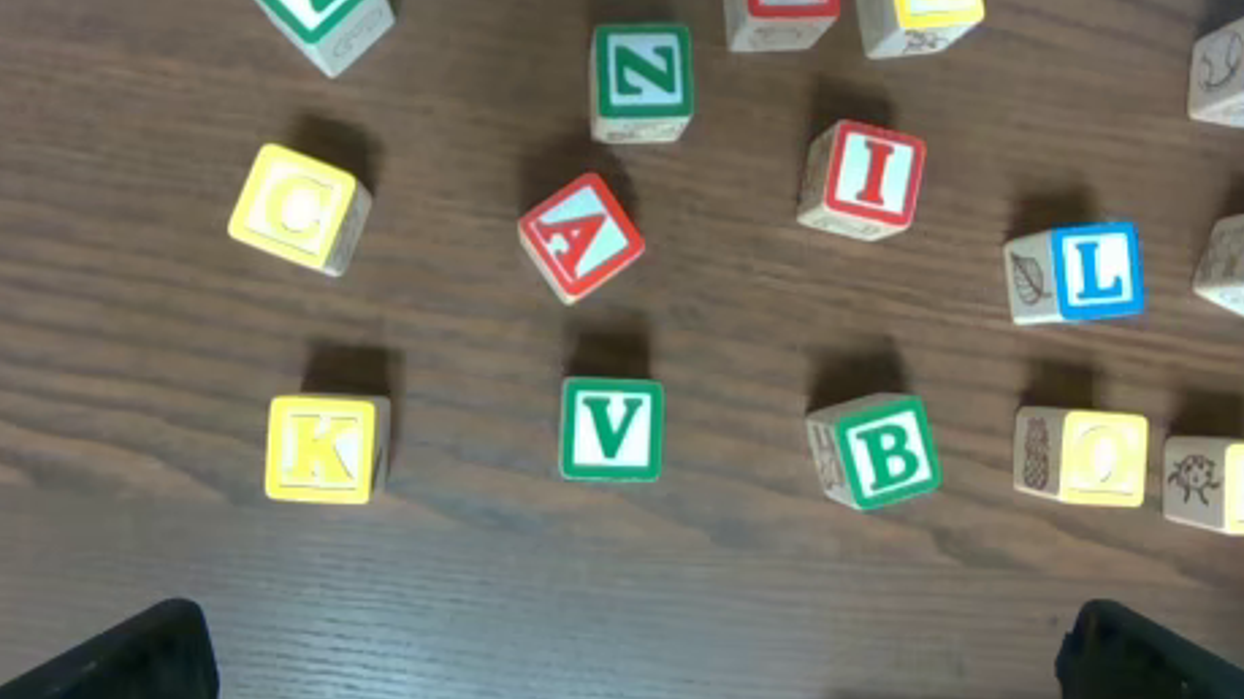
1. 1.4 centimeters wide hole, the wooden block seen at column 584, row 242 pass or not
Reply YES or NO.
NO
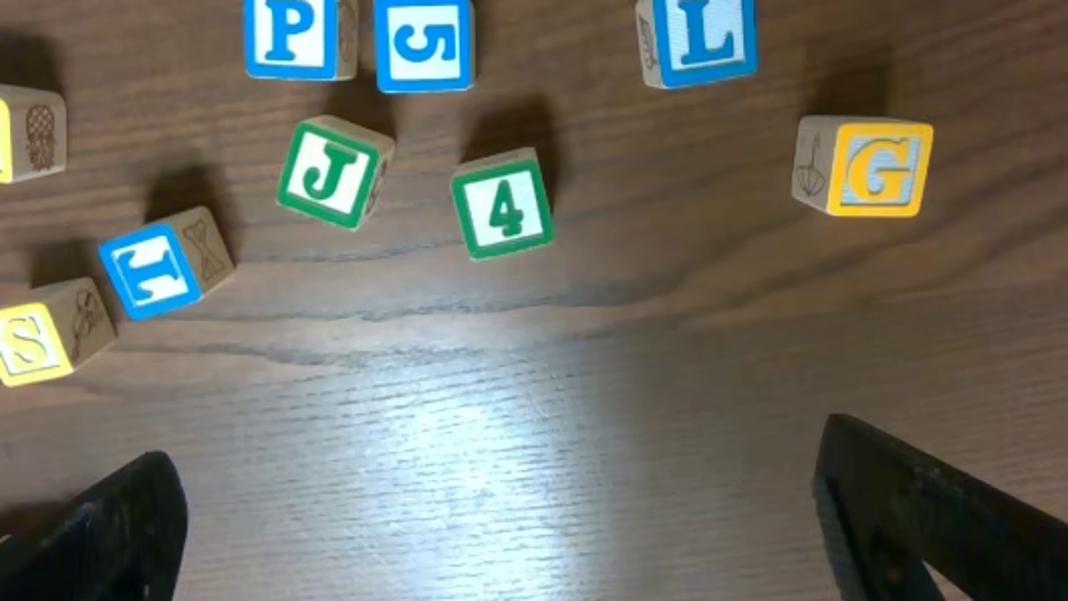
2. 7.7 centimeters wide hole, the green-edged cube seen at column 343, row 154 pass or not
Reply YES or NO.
YES
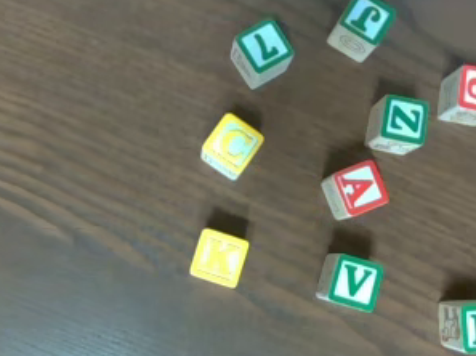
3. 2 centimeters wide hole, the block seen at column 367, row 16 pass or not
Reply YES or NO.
NO
